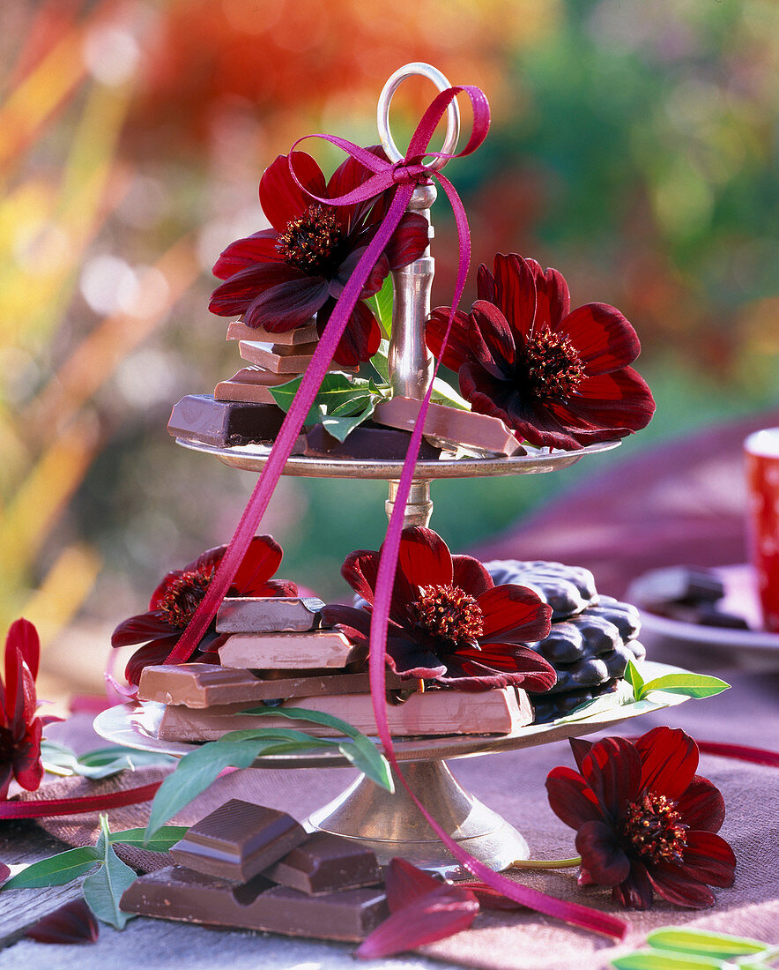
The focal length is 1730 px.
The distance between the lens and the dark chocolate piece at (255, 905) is 55 centimetres.
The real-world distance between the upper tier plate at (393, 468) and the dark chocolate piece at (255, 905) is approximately 15 centimetres.
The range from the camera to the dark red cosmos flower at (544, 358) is 60 centimetres.
